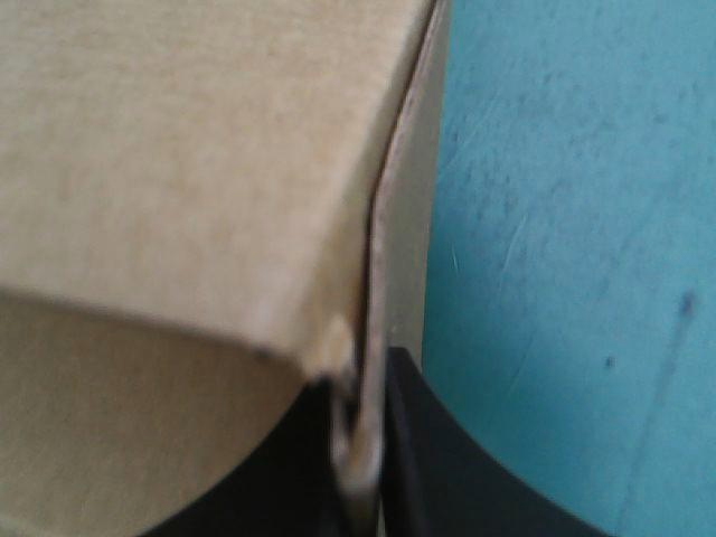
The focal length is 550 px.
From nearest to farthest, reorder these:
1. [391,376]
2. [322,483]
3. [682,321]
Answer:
[322,483] < [391,376] < [682,321]

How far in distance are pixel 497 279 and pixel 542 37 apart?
0.115m

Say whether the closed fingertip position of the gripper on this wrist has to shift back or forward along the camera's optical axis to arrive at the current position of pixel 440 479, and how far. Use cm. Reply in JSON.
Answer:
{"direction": "back", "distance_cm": 5.0}

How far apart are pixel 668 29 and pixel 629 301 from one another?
12.2 centimetres

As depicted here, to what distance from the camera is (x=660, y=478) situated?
0.221 metres

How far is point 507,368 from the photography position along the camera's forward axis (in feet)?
0.792

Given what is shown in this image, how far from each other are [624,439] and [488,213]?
109 mm

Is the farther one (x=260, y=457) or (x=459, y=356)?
(x=459, y=356)

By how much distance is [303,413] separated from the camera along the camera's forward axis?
90 mm

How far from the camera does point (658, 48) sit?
0.808ft

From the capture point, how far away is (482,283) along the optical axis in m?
0.250

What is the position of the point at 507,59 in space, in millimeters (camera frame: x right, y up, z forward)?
(71, 86, 263)

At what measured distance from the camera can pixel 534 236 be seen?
0.247 metres

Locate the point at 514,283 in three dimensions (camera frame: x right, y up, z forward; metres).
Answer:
(0.070, -0.018, 0.246)

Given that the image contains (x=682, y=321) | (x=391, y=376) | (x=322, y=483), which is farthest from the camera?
(x=682, y=321)

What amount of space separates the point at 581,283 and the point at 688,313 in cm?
4.2

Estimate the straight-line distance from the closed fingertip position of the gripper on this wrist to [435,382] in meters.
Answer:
0.134

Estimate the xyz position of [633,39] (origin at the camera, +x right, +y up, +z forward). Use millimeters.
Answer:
(124, 91, 250)

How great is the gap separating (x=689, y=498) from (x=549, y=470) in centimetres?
5.2

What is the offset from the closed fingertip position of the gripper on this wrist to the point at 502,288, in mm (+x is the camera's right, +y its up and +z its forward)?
(64, 12, 125)

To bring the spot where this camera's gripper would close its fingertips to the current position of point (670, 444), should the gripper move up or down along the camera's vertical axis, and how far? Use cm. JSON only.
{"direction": "down", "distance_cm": 4.8}

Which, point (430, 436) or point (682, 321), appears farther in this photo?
point (682, 321)

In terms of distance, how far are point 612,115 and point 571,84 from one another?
0.023m

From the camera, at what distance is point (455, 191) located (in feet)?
0.849

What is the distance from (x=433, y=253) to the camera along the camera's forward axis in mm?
257

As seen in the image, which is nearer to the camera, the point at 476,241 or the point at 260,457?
the point at 260,457

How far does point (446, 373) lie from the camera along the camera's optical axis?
248 mm
